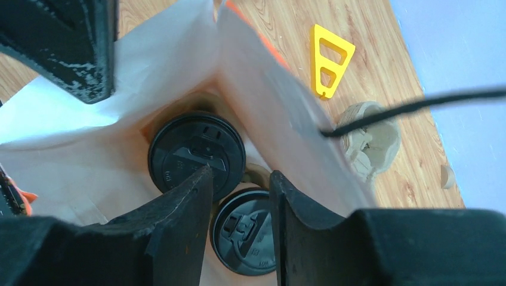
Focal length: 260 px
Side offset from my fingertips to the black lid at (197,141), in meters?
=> Left 0.038 meters
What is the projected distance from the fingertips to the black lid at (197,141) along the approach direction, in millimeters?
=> 54 millimeters
